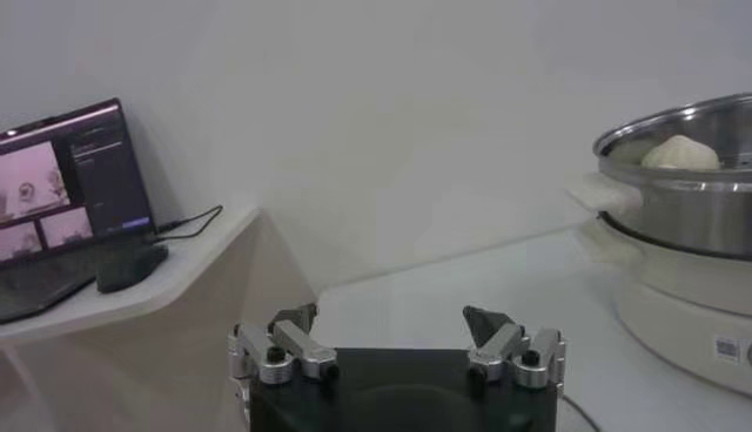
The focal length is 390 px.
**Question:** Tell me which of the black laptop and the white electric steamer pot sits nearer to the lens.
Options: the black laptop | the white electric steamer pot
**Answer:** the white electric steamer pot

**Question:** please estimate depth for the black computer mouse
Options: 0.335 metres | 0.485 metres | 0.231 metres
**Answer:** 0.485 metres

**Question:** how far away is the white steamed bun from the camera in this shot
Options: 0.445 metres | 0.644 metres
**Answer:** 0.445 metres

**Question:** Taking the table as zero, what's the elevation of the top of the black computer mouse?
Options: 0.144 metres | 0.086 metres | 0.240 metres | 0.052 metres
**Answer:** 0.240 metres

